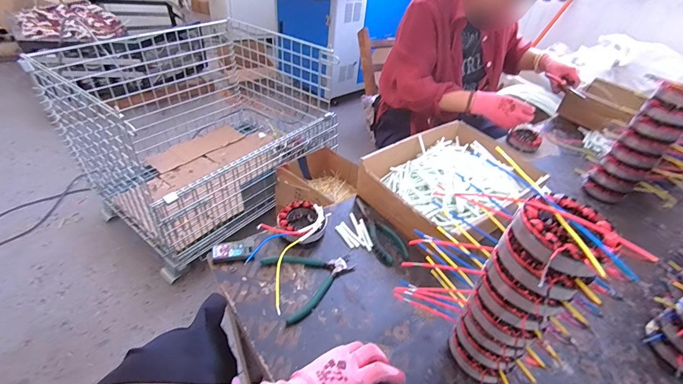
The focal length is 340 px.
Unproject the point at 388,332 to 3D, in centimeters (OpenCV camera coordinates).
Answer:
(6.9, 20.6, 49.4)

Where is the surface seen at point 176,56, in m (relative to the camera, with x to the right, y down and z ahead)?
(-0.692, -0.570, 1.409)

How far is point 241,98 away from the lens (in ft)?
5.668

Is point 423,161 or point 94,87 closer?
point 423,161

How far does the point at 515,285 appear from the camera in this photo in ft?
1.133

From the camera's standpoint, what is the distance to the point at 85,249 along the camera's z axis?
1231mm

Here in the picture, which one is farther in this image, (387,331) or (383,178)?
(383,178)

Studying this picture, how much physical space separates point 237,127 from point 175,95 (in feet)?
1.060

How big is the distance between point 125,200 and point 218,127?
0.663m

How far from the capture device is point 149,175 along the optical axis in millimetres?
1339

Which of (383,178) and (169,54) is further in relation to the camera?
(169,54)

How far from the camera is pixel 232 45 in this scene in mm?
1529

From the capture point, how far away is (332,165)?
1290mm

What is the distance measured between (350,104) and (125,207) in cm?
143.5

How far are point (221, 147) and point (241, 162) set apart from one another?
520 millimetres

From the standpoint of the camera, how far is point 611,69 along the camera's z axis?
3.841 ft

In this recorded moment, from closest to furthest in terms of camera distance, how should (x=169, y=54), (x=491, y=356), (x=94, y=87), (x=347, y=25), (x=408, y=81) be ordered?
(x=491, y=356) < (x=408, y=81) < (x=94, y=87) < (x=169, y=54) < (x=347, y=25)

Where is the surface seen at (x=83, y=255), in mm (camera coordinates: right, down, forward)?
(-931, 231, 1211)

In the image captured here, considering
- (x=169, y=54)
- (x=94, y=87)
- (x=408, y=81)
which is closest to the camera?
(x=408, y=81)

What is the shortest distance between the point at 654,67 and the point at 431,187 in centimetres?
107.3

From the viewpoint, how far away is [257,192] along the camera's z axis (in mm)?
1200

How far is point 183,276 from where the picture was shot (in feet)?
3.807

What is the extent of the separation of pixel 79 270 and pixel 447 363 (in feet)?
4.183
